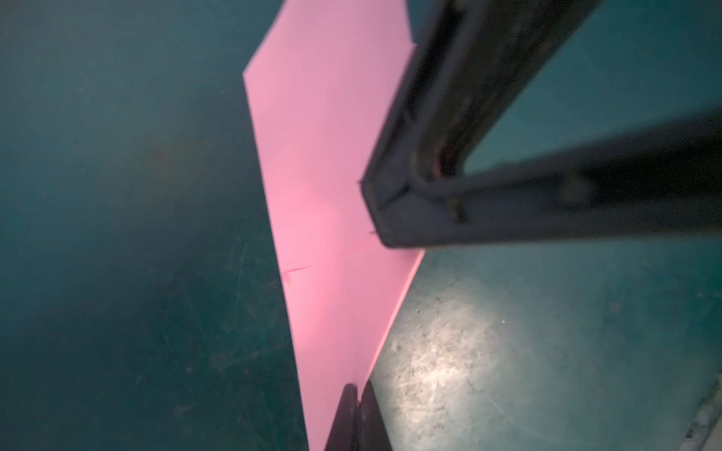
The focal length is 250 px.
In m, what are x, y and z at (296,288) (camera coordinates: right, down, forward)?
(-0.029, 0.024, 0.121)

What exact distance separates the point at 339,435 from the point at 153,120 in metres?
0.155

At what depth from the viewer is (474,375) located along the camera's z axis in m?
0.122

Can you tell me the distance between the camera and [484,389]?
0.122 m

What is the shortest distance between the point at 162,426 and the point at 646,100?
0.302m

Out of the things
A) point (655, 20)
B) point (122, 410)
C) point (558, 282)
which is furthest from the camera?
point (655, 20)

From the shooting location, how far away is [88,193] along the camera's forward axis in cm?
12.0

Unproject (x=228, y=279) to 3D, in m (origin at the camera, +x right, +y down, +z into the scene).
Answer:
(-0.061, 0.019, 0.119)

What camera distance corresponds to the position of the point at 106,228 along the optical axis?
0.119m

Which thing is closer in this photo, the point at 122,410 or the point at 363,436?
the point at 363,436

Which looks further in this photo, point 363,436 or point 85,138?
point 85,138

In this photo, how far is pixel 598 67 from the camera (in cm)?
15.1

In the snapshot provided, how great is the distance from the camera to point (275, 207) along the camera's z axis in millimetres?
126

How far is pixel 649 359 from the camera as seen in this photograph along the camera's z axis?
130 millimetres

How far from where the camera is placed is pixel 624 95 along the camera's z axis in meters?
0.150

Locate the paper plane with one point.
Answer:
(320, 195)

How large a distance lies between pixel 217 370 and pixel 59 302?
0.251 feet

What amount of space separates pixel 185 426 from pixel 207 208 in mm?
91
